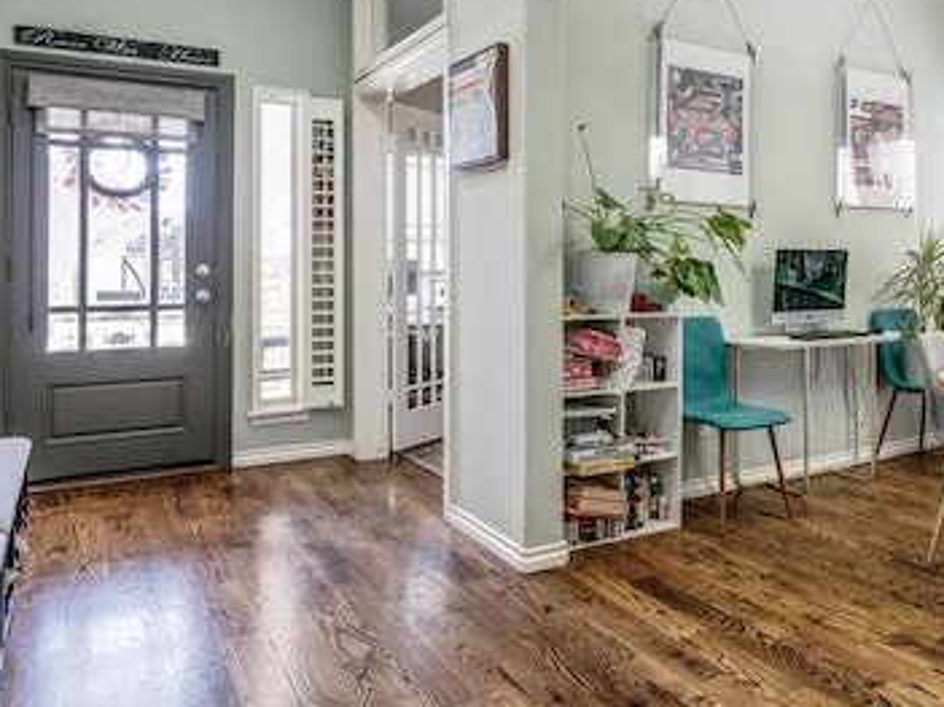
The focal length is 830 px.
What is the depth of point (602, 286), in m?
3.369
